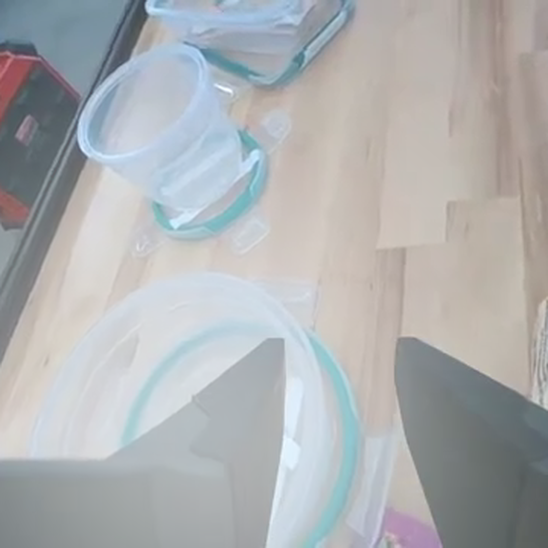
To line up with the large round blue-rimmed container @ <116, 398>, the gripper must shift left.
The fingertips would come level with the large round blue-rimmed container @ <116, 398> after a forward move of 20.9 cm.
